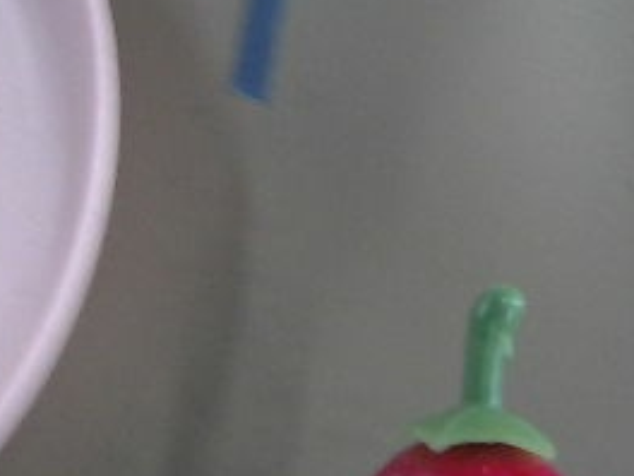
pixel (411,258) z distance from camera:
27.0 cm.
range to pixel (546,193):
26.9 cm.
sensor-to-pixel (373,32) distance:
28.1 cm.
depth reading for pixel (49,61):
28.1 cm.
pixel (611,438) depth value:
25.9 cm.
